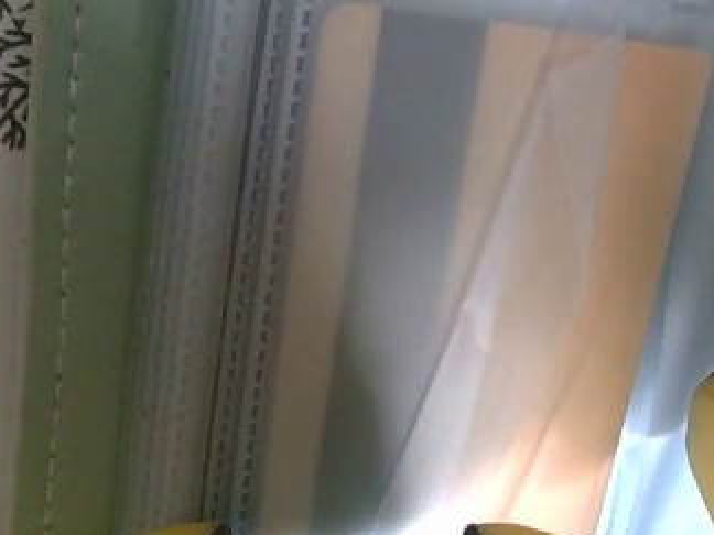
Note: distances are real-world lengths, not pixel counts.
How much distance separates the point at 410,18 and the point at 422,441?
0.169 ft

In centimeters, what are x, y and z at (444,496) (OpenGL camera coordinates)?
(1.1, -3.0, -11.4)

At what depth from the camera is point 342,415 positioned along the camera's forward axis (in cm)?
10.0

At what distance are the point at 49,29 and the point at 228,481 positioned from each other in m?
0.05

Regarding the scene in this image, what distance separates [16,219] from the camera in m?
0.08

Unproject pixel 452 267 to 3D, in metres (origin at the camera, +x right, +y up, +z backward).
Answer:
(0.011, 0.000, -0.102)

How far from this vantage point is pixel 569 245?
0.11m

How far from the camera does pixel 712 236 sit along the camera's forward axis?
0.13 m

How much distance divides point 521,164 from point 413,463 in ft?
0.13

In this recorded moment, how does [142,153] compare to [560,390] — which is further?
[560,390]

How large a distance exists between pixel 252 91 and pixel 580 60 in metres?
0.04

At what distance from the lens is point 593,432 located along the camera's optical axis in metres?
0.13

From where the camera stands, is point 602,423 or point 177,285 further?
point 602,423

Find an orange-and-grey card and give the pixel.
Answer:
[547,269]

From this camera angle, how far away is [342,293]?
0.10 meters

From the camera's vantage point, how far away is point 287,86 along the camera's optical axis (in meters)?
0.09

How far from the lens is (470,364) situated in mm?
108

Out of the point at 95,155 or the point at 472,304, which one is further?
the point at 472,304
